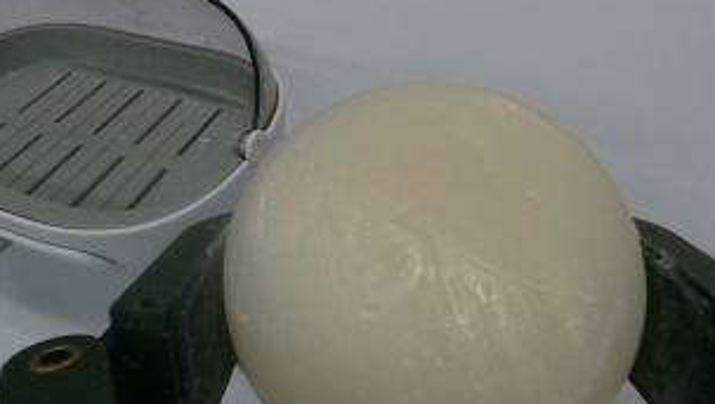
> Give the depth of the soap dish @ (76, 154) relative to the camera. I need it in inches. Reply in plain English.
The range from the camera to the soap dish @ (76, 154) is 6.5 in.
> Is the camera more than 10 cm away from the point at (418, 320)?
No
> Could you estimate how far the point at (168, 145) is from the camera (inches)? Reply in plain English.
The camera sees the point at (168, 145) at a depth of 6.5 in.
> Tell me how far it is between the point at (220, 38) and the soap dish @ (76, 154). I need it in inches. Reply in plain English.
Measured in 3D, the distance from the point at (220, 38) to the soap dish @ (76, 154) is 2.3 in.
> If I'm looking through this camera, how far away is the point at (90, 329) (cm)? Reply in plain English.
The distance from the camera to the point at (90, 329) is 17.5 cm.
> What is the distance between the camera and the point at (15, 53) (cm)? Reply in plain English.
The estimated depth of the point at (15, 53) from the camera is 19.7 cm.
